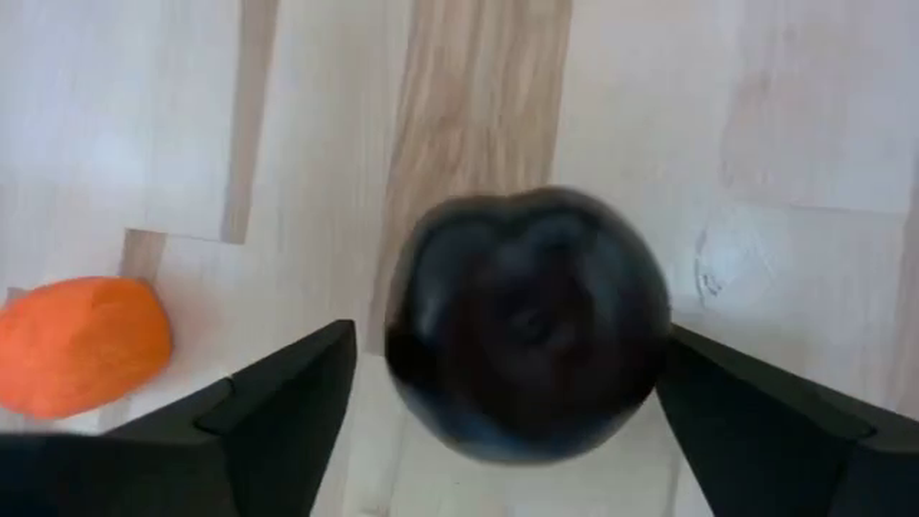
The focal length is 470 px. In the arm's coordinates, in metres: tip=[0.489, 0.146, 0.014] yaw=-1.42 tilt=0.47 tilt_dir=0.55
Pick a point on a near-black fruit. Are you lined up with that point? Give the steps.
Near-black fruit: at (527, 331)
Going straight down, the gripper lands at: (505, 340)
Offset right in the image ≈ 0.007 m
Offset up in the image ≈ 0.003 m
Image right, in the arm's axes = (cos(yaw), sin(yaw)) = (cos(-1.42), sin(-1.42)) = (0.150, -0.989)
Image up, in the arm's axes = (-sin(yaw), cos(yaw)) = (0.989, 0.150)
Move = offset right × image right + offset up × image up = 0.007 × (0.150, -0.989) + 0.003 × (0.989, 0.150) = (0.004, -0.006) m
Target = tip + move = (0.489, 0.146) + (0.004, -0.006) = (0.493, 0.140) m
Distance to move = √(0.004² + (-0.006)²) = 0.007 m
Lined up (within 0.02 m)? 0.007 < 0.02, so yes
